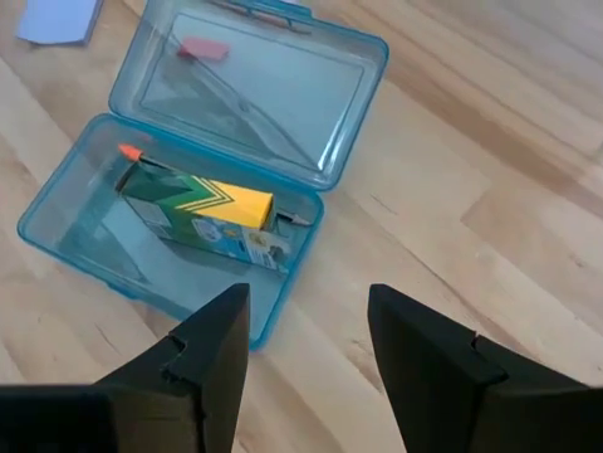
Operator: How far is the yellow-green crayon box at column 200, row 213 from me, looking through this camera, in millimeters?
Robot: About 254 mm.
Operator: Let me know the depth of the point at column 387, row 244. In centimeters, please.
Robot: About 32.1 cm.
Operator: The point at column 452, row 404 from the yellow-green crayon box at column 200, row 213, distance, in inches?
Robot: About 8.2 in.
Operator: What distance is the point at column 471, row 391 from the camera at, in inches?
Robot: About 2.5 in.
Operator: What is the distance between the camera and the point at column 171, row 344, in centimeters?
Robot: About 6.9 cm.
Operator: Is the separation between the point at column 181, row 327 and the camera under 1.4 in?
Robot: No.
